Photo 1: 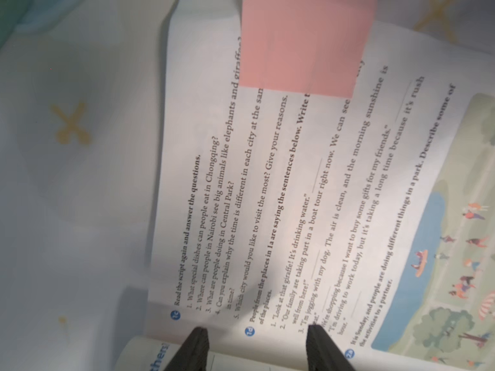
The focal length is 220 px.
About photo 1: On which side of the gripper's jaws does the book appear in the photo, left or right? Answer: Right.
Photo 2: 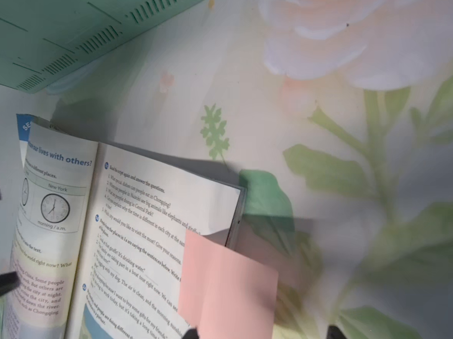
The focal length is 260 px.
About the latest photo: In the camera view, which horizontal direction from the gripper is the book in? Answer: Left.
